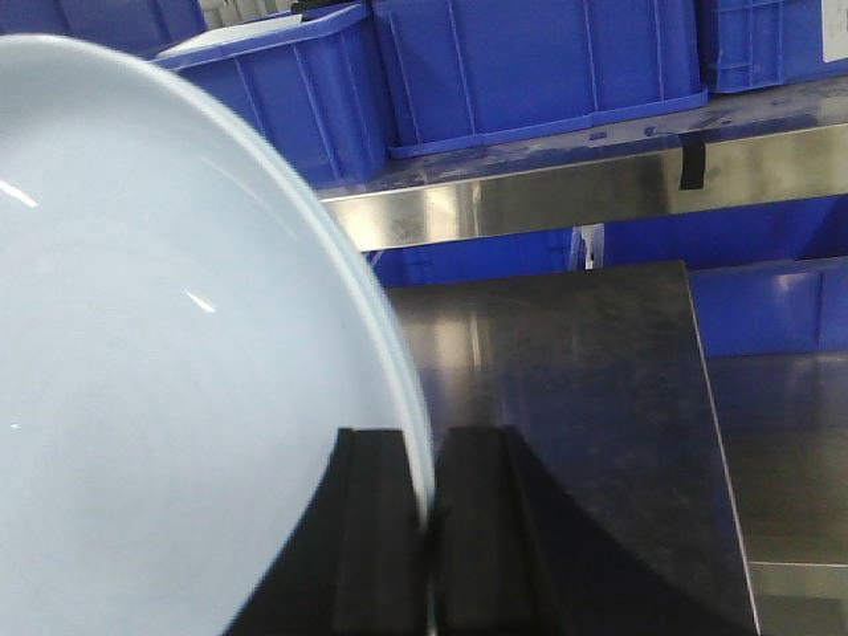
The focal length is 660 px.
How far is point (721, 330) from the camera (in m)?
1.065
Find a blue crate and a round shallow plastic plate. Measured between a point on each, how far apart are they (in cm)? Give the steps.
Blue crate: pixel (484, 72), depth ≈ 71.8 cm
Round shallow plastic plate: pixel (195, 327), depth ≈ 15.8 cm
Gap in the image plane ≈ 27.7 cm
Depth gap = 71.8 - 15.8 = 56.0 cm
Straight-line distance = √(gap in the image plane² + depth gap²) = √(27.7² + 56.0²) = 62.5 cm
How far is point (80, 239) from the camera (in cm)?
15.9
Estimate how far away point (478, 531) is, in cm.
9.0
